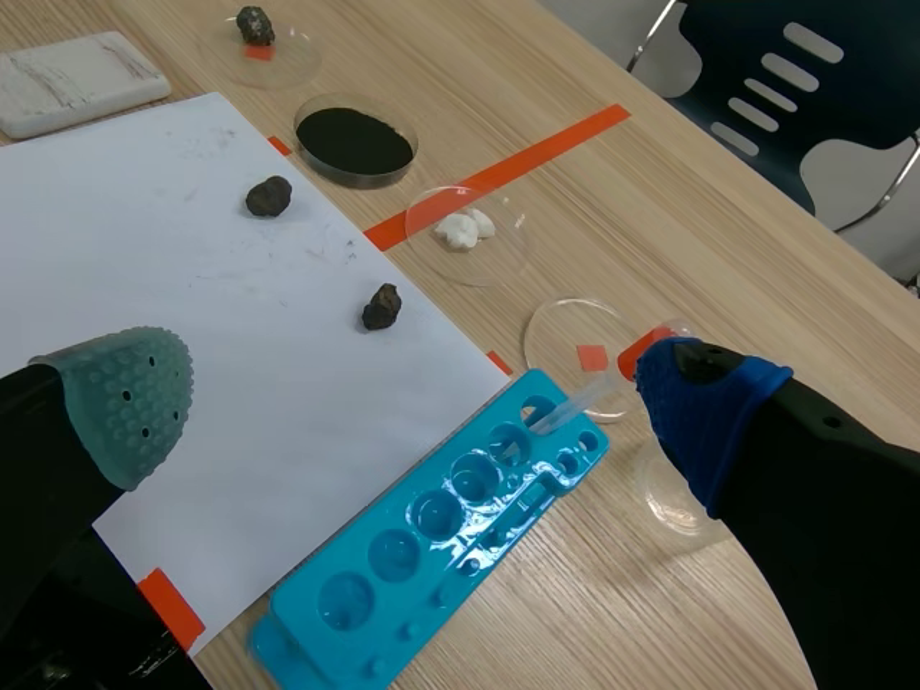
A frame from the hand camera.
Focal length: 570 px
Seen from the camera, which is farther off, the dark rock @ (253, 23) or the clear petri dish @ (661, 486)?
dark rock
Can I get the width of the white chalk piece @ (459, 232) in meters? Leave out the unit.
0.028
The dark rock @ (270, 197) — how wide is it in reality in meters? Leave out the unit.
0.028
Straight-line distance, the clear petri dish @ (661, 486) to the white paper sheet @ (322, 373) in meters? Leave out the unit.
0.206
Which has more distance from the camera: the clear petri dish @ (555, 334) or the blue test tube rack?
clear petri dish
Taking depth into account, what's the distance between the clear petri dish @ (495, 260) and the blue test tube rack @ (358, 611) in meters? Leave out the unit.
0.256
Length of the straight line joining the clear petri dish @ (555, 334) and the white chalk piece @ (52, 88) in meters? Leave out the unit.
0.353
